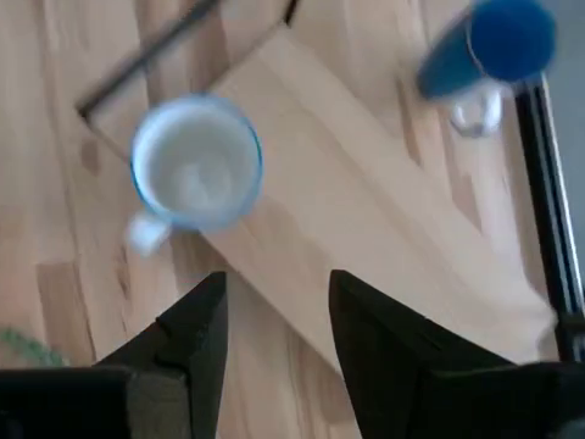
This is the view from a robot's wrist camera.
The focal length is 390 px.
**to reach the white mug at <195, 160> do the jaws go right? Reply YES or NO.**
NO

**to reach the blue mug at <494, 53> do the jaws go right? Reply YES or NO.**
YES

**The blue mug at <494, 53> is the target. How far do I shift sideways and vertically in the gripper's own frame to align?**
You'd move 22.6 centimetres right and 7.4 centimetres up.

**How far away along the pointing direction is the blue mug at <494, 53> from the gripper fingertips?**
30.7 centimetres ahead.

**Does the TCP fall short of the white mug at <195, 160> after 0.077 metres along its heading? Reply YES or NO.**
YES

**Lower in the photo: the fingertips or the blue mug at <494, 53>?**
The fingertips are lower in the photo.

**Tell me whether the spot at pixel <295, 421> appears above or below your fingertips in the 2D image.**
In the 2D image, the spot at pixel <295, 421> is below the fingertips.

